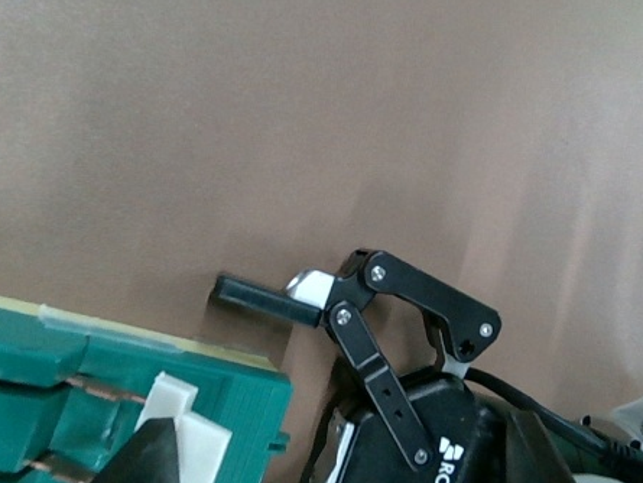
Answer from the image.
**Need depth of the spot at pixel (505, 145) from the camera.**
about 25.4 centimetres

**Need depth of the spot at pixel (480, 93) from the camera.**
about 24.5 centimetres

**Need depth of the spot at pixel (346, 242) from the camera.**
about 22.7 centimetres

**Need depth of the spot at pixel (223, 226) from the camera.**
about 20.7 centimetres

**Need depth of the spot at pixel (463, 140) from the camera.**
about 24.4 centimetres

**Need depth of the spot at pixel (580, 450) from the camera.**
about 22.5 centimetres

